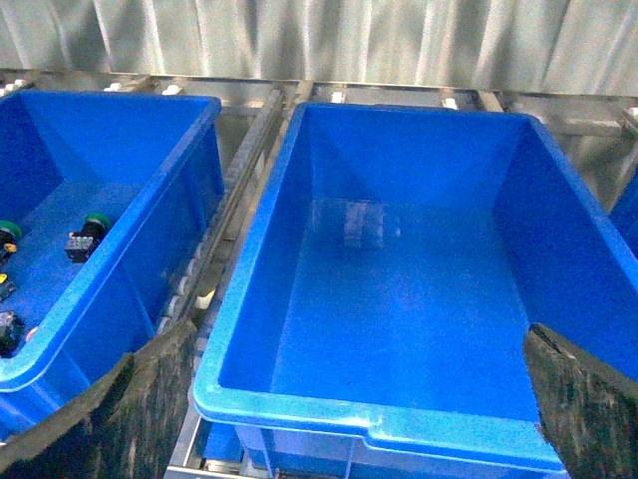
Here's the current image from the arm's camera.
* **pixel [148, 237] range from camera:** 0.44 m
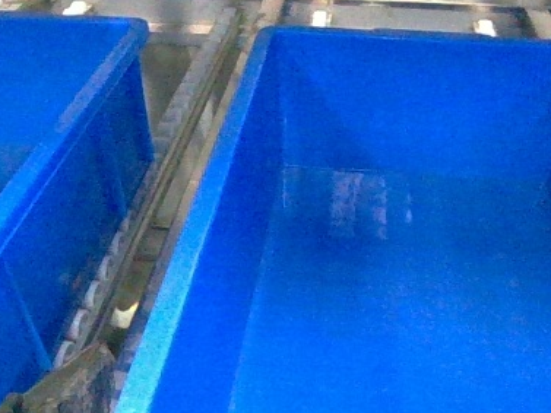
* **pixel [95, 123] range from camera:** 0.55 m
